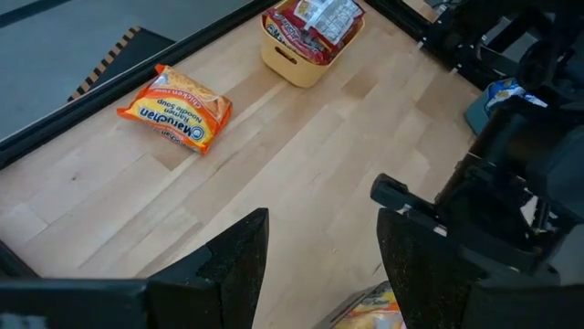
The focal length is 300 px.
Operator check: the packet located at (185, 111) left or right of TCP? left
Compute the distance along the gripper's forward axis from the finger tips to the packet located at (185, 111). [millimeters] 339
